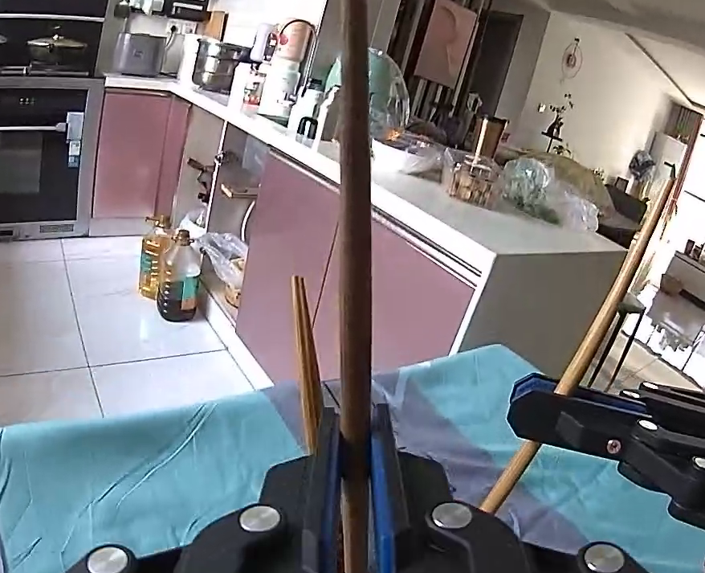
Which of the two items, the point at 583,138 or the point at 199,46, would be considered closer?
the point at 199,46

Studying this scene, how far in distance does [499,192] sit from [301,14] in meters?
1.194

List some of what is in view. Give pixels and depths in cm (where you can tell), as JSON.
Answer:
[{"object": "oven", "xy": [7, 161], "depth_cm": 173.1}, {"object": "dark brown chopstick", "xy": [353, 224]}, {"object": "cluttered counter", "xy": [459, 194], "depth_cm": 104.5}]

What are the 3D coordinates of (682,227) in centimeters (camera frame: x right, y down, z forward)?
(400.5, -74.2, 502.7)

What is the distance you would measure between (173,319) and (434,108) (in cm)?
272.1

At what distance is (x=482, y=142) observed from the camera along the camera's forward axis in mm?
1261

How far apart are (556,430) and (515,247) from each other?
0.713 m

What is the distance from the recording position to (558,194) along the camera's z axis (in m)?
1.095

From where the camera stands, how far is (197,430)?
359 millimetres

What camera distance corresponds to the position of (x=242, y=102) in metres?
1.777

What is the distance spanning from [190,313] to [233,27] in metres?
1.500

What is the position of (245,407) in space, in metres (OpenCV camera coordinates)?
(-0.088, 0.100, 0.393)

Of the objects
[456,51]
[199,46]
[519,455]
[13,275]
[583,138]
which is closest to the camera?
[519,455]

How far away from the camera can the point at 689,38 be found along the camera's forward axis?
3011mm

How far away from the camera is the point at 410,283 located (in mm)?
923

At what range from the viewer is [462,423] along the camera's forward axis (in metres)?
0.468

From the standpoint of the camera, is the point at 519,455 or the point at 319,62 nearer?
the point at 519,455

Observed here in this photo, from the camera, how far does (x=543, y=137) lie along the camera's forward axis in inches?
177.95
